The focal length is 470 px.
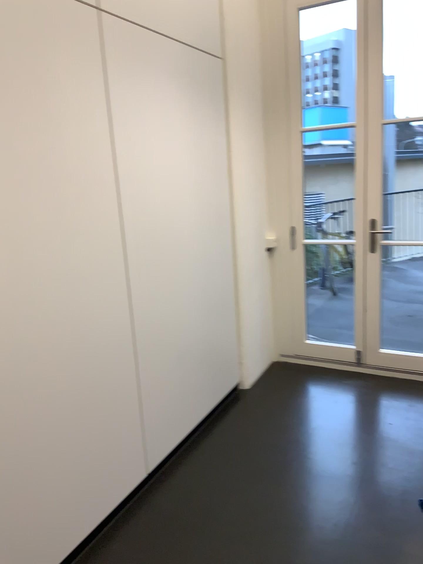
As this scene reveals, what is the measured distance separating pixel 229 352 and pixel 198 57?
1.81m

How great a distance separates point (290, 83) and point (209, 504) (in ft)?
8.78

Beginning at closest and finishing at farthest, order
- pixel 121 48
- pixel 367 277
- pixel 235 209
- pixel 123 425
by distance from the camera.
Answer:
pixel 121 48
pixel 123 425
pixel 235 209
pixel 367 277

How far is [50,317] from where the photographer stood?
1.70 metres

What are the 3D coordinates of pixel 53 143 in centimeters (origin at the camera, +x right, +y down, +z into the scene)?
(-56, -47, 168)

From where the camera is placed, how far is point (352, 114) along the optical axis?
3.09m

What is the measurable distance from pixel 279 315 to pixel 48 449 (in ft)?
7.26

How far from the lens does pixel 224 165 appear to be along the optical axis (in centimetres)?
293

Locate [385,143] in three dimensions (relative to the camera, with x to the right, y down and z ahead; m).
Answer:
(1.13, -0.86, 3.05)

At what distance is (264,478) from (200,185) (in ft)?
5.20

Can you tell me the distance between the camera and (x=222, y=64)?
2.78m

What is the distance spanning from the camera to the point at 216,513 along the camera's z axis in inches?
82.2

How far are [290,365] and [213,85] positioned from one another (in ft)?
6.81

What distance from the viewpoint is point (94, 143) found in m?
1.89

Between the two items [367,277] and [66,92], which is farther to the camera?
[367,277]

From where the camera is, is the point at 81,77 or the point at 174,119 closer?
the point at 81,77

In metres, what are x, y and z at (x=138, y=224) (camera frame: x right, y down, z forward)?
(-0.33, -0.24, 2.18)

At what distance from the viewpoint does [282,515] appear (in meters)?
2.04

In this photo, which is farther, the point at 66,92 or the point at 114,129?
the point at 114,129

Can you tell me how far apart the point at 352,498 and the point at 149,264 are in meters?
1.42

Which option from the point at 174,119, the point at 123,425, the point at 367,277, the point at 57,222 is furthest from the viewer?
the point at 367,277

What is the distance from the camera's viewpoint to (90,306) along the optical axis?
1891mm

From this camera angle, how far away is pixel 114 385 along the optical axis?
206 centimetres
